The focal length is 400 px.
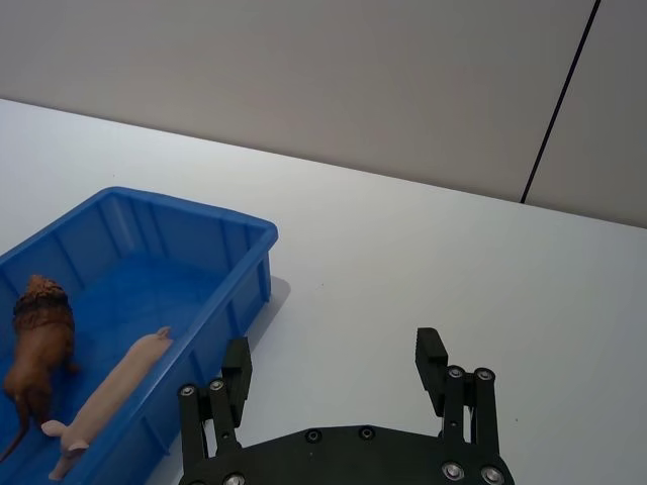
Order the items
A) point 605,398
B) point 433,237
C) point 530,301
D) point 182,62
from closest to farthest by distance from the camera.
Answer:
point 605,398 < point 530,301 < point 433,237 < point 182,62

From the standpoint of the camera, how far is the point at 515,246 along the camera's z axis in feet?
1.35

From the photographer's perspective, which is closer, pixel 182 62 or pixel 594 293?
pixel 594 293

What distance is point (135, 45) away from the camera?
56.5cm

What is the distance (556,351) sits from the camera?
0.32 metres

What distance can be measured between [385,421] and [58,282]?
0.930 feet

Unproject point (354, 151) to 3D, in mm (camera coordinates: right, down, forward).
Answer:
(43, -121, 525)

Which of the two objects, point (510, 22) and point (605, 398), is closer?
point (605, 398)

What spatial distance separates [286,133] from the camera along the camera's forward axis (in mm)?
552

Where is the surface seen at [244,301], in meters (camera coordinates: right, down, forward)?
(-0.060, 0.046, 0.311)

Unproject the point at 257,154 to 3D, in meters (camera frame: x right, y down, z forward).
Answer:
(-0.091, -0.126, 0.564)

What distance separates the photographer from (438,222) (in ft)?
1.45

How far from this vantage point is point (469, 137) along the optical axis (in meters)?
0.45

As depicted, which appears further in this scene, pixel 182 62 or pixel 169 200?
pixel 182 62

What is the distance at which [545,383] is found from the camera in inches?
11.63

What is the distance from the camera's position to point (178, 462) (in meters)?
0.25

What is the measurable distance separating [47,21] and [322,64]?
0.45 m

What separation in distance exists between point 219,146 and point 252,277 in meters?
0.33

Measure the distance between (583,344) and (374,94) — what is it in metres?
0.33

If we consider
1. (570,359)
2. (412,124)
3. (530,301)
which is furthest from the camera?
(412,124)

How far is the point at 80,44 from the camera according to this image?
0.60m

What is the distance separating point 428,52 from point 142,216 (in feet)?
1.10

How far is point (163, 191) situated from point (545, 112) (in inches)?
17.44
